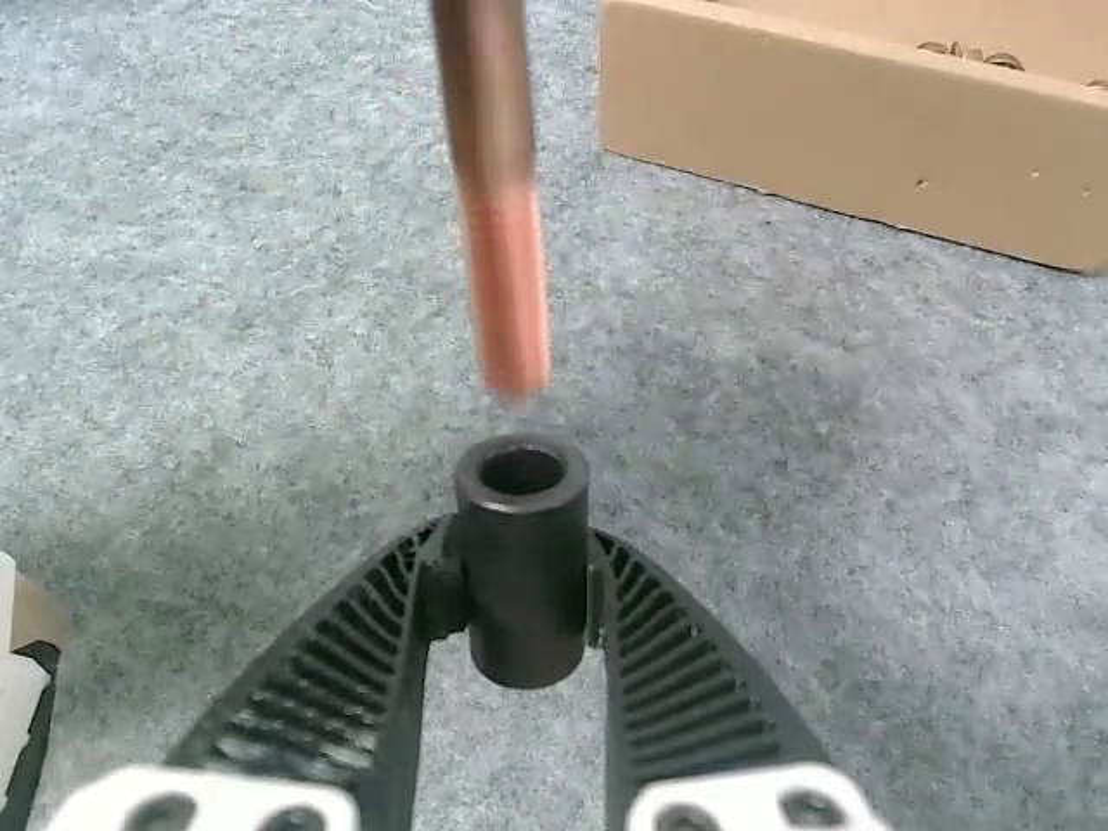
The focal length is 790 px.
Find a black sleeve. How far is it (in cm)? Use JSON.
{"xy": [520, 558], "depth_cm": 11.5}
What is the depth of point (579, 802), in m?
0.208
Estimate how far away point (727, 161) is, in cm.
28.8
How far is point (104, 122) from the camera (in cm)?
32.1
